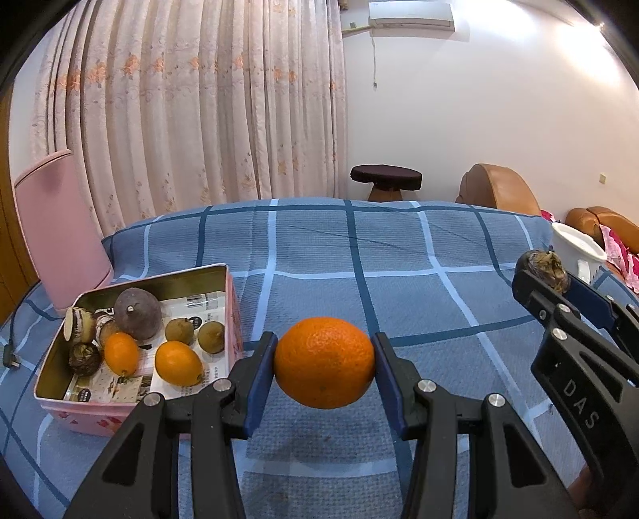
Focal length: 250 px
the surface at [221, 222] range from camera - 0.321 meters.
the surface at [457, 357] distance from lens - 0.180 meters.
camera-to-surface at [157, 264] distance - 0.306 meters.
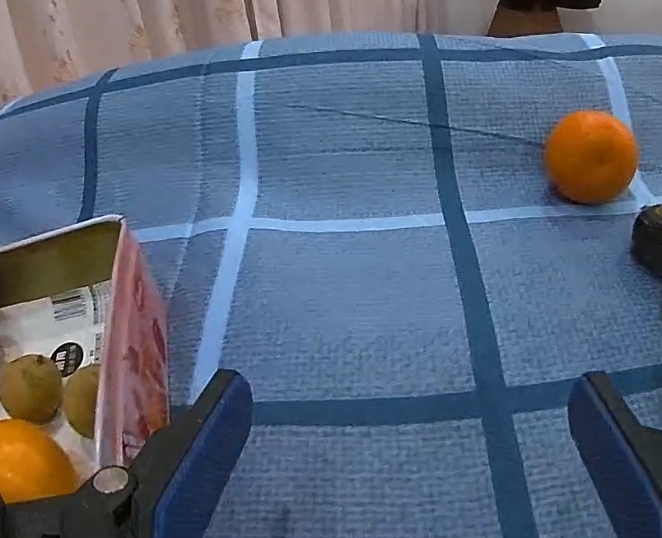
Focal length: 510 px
the surface at [418, 181] range from camera - 0.257 meters.
the surface at [426, 431] distance from lens - 0.159 meters.
camera-to-surface at [655, 470] distance - 0.067 meters.
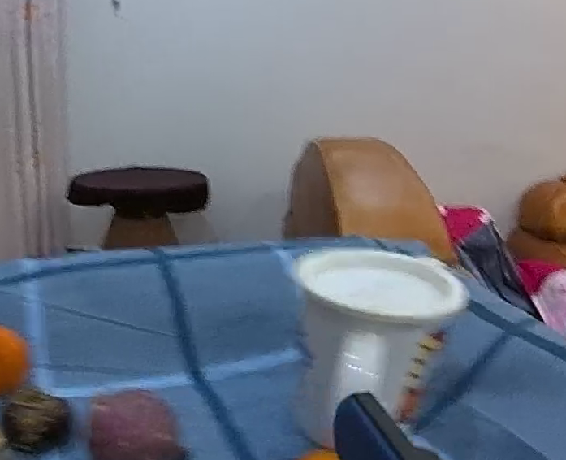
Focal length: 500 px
the surface at [13, 206] range from camera - 1.973 meters.
the surface at [520, 192] distance from lens - 2.476 meters.
camera-to-surface at [273, 177] distance - 2.546 meters.
